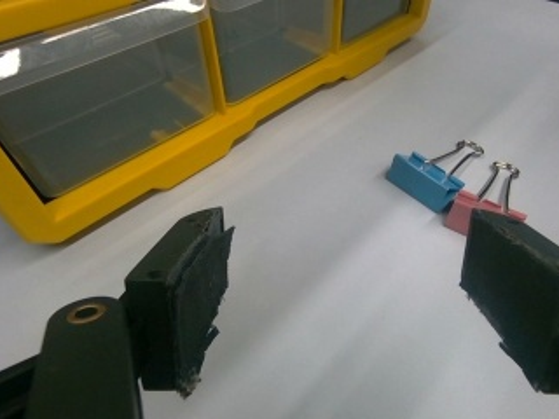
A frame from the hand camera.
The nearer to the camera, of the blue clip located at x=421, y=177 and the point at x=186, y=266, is the point at x=186, y=266.
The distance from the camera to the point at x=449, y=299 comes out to 7.7 inches.
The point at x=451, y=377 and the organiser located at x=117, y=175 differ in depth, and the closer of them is the point at x=451, y=377.
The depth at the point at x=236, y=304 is 7.9 inches.
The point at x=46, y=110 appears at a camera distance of 7.4 inches.
